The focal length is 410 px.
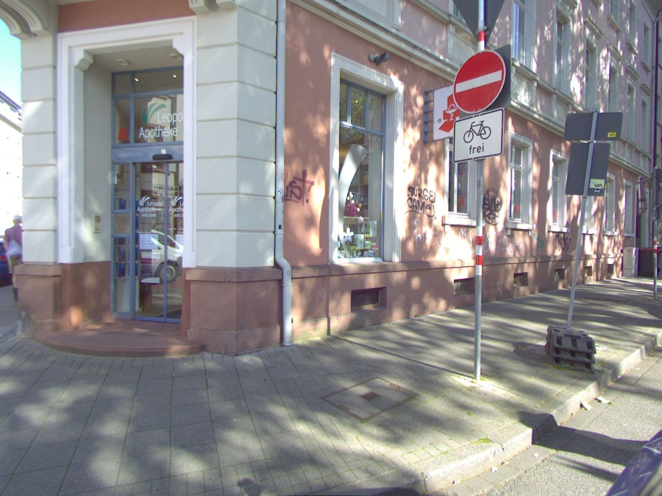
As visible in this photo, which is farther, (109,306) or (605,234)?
(605,234)

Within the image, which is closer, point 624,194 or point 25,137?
point 25,137

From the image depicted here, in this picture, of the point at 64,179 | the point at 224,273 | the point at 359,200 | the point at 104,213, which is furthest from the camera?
the point at 359,200

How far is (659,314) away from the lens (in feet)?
26.2

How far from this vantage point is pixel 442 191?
7379 millimetres

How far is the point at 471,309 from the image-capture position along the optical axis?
7484mm

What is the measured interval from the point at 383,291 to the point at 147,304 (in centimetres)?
423

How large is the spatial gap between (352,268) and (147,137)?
3.35 m

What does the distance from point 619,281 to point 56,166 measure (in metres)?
14.9

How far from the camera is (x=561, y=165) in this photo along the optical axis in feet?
38.3

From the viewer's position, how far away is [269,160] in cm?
482

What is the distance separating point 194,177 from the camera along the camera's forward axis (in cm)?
475

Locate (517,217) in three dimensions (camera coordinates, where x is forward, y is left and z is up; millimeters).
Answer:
(9847, -4462, 695)

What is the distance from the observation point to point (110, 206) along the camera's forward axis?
5.83 meters

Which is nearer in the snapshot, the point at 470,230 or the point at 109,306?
the point at 109,306

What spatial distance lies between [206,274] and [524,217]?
27.1ft

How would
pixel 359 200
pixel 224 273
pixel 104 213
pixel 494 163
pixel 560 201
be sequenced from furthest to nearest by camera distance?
pixel 560 201, pixel 494 163, pixel 359 200, pixel 104 213, pixel 224 273

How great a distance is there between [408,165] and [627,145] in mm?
13746

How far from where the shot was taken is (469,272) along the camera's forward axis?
26.1 feet

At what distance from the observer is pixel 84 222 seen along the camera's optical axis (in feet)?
17.6

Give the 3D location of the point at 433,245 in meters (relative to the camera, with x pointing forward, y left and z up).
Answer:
(7.22, -1.80, 0.04)

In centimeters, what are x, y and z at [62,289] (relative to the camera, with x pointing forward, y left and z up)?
(522, 342, -51)

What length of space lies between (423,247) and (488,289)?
237 cm
